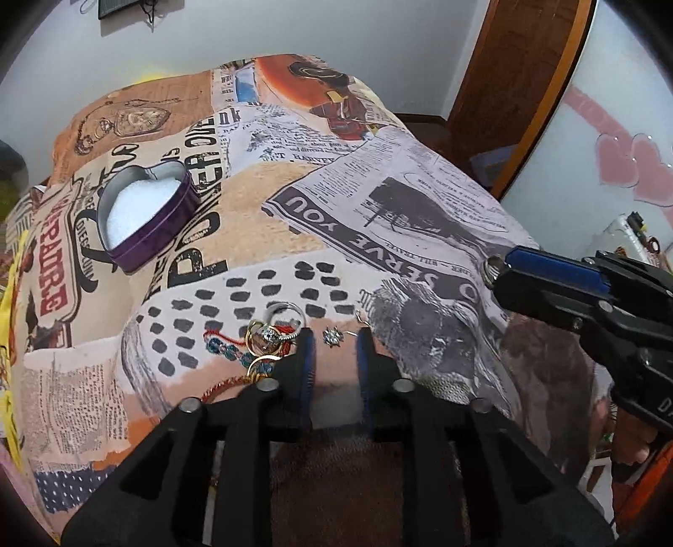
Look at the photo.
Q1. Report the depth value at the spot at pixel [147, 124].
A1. 13 inches

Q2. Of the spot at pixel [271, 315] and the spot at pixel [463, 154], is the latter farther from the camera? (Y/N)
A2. Y

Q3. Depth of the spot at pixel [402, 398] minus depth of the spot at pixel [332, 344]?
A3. -2 inches

